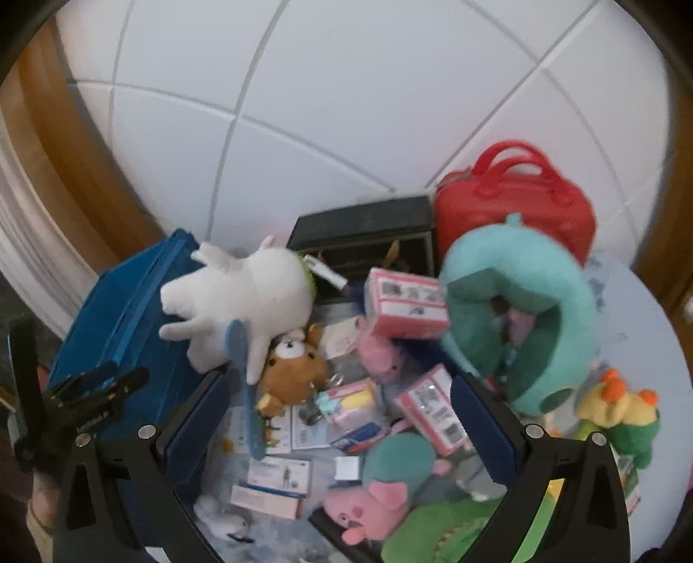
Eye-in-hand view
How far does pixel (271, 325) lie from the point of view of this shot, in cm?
Depth: 40.3 cm.
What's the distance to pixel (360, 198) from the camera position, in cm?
Pixel (360, 198) sits about 54.3 cm away.
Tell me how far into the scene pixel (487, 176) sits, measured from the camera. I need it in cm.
It's about 33.0 cm away.
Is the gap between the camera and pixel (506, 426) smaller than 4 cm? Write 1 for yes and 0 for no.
0
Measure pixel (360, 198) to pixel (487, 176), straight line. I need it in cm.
Somewhere around 28.0 cm.
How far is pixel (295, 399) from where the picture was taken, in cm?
Around 40.0 cm.
